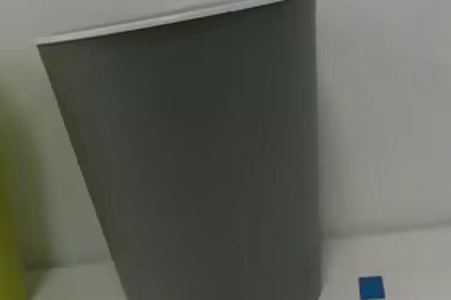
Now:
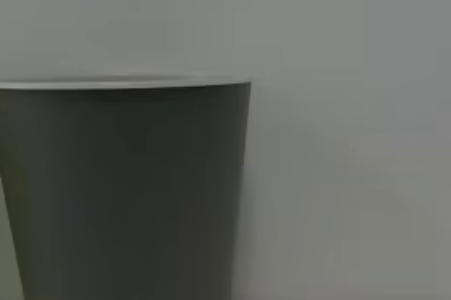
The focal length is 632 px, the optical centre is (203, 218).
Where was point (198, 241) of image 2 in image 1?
[275, 174]
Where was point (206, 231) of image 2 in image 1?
[283, 163]
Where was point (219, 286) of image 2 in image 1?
[304, 218]
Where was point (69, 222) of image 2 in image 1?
[139, 171]
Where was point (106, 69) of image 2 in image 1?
[161, 4]
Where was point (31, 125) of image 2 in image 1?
[85, 77]
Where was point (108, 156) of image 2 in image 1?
[167, 97]
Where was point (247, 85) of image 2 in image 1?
out of view
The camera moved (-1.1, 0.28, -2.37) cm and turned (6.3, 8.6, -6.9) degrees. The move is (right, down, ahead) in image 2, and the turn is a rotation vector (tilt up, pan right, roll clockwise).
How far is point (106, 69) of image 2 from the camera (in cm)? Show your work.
In image 1: (161, 4)
Lens distortion: small
Without the rotation = (161, 4) rotated by (-6.3, -8.6, 6.9) degrees = (89, 67)
Parallax in x = 89 − 106 = -17 px
Pixels from centre = 89 − 203 = -114 px
Depth = (focal length × move right − pixels from centre × move ahead) ÷ parallax = (632 × (-1.1) − (-114) × (-2.37)) ÷ (-17) = (-695.2 − 270.18) ÷ (-17) = -965.38 ÷ (-17) = 56.8 cm
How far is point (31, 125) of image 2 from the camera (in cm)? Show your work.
In image 1: (85, 77)
Lens distortion: small
Without the rotation = (85, 77) rotated by (-6.3, -8.6, 6.9) degrees = (1, 125)
Parallax in x = 1 − 31 = -30 px
Pixels from centre = 1 − 203 = -202 px
Depth = (focal length × move right − pixels from centre × move ahead) ÷ parallax = (632 × (-1.1) − (-202) × (-2.37)) ÷ (-30) = (-695.2 − 478.74) ÷ (-30) = -1173.94 ÷ (-30) = 39.1 cm
